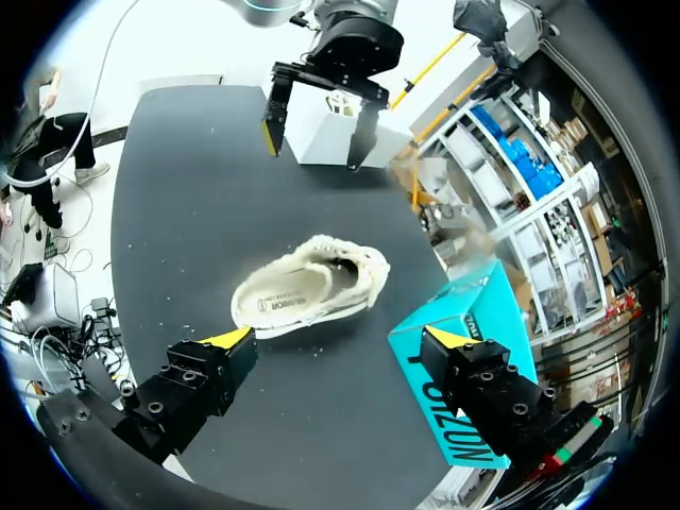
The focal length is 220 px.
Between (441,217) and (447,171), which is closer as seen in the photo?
(441,217)

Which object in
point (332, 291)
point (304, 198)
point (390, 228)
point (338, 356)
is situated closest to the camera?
point (332, 291)

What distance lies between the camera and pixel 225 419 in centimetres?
19.5

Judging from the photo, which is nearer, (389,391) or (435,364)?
(435,364)

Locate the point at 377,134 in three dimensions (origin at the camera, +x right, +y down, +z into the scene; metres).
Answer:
(0.084, -0.275, 0.467)

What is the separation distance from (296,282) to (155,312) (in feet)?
0.667

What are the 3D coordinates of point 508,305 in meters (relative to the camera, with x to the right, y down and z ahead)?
(0.407, 0.128, 0.426)

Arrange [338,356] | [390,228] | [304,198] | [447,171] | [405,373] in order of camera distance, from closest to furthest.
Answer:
[338,356], [405,373], [304,198], [390,228], [447,171]

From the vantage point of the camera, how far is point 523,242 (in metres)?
1.534

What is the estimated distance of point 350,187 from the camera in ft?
1.675

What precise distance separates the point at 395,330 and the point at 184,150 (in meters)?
0.522

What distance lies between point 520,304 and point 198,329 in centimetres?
186.3

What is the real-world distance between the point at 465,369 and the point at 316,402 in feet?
0.907

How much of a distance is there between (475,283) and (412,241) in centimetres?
21.0

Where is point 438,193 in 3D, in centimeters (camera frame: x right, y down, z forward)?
(101.4, -61.7, 215.1)

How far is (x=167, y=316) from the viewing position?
21.6 centimetres

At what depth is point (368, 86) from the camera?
0.661 ft

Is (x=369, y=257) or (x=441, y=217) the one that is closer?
(x=369, y=257)

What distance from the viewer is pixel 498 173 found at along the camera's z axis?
160.8 cm

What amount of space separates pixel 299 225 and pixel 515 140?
7.153 feet

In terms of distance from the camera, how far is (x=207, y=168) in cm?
33.7

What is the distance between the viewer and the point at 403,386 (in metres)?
0.345

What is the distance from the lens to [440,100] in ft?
5.446
